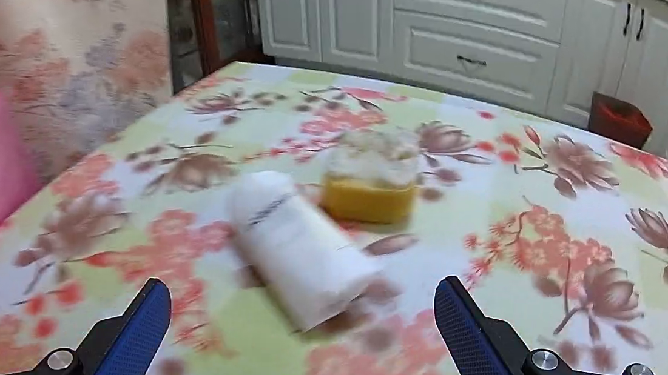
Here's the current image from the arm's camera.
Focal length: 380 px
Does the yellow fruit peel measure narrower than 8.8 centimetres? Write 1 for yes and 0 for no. 1
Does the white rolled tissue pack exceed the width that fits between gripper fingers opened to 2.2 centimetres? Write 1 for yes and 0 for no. 1
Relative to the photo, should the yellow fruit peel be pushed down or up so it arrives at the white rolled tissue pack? down
